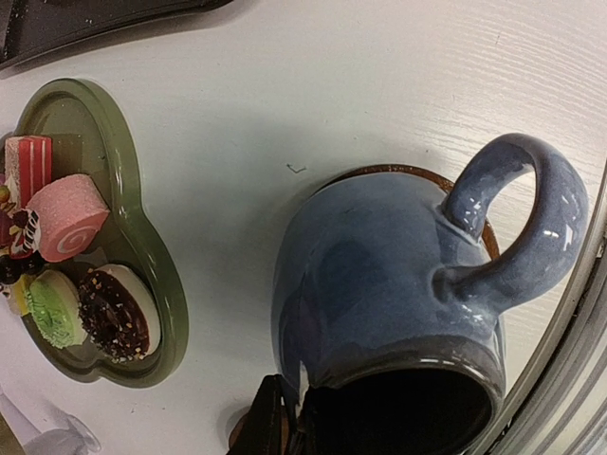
Which is the far one, point (528, 144) or point (132, 346)?
point (132, 346)
Could you estimate how far point (119, 335) is from the camera? In inches, please. Digits only.
6.9
How much greater is the camera distance to point (258, 346) than to point (382, 302)? In inches, please. Digits only.
4.4
How far does the camera sit from point (483, 439)? In inches, please. Digits only.
6.4
Compute the depth of point (25, 281) in camera coordinates. In inches, please. Digits only.
8.5
